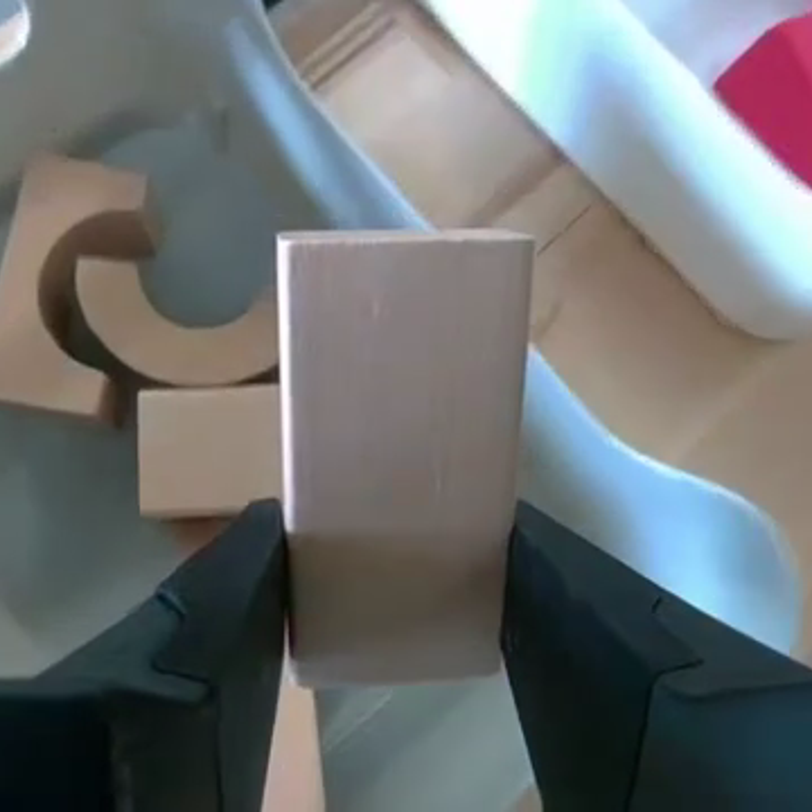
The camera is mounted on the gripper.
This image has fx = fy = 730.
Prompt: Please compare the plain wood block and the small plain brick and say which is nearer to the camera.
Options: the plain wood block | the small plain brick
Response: the plain wood block

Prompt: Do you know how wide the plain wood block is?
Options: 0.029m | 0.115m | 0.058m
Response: 0.029m

